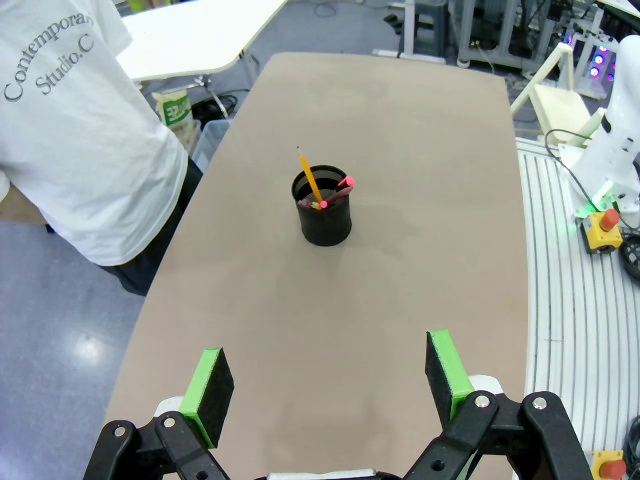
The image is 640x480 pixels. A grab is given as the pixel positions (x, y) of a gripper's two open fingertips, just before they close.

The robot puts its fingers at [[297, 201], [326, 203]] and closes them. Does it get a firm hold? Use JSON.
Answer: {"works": false, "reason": "misses"}

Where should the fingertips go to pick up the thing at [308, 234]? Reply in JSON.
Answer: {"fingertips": [[300, 189], [328, 191]]}

